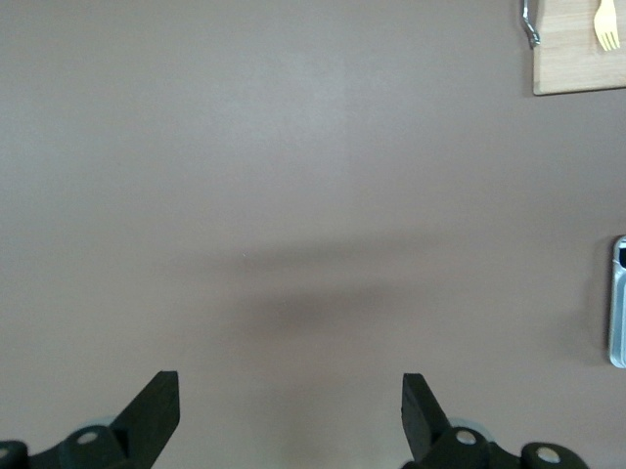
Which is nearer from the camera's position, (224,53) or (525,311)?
(224,53)

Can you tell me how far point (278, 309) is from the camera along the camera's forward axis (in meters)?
0.558

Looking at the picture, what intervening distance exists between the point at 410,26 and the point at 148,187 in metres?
0.409

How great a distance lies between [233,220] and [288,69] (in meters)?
0.214

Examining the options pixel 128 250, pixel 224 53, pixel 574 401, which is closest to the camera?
pixel 224 53

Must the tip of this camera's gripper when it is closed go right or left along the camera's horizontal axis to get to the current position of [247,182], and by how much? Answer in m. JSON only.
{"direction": "left", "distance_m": 0.083}

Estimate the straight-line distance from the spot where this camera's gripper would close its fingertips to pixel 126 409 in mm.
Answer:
68

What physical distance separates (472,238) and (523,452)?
0.473 m

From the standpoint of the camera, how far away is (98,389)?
583mm

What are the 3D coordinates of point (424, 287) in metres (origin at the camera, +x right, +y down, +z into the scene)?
(0.159, 0.071, 0.552)

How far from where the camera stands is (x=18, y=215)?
0.530 m

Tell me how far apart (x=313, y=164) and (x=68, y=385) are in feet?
1.660

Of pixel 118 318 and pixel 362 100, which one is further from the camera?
pixel 118 318

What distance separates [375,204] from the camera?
1.735 ft

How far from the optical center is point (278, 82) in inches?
19.56

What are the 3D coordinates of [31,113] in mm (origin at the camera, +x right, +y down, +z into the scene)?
(-381, -168, 504)

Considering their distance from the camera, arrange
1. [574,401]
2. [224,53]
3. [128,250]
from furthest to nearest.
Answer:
[574,401], [128,250], [224,53]

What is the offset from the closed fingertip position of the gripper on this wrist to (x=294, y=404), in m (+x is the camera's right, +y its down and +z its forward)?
(-0.023, 0.196, 0.424)

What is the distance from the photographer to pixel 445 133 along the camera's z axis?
1.672 ft

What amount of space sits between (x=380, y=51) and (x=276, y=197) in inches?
9.30

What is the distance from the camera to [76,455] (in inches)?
3.80

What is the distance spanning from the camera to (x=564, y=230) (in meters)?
0.536

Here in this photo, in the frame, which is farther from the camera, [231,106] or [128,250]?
[128,250]

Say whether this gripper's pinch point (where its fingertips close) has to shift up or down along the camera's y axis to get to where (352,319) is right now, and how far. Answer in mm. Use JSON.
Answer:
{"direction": "down", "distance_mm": 58}

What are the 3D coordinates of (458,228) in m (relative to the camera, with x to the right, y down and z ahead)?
(0.201, -0.015, 0.535)

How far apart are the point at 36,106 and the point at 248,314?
40.2cm

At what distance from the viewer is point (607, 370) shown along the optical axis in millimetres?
578
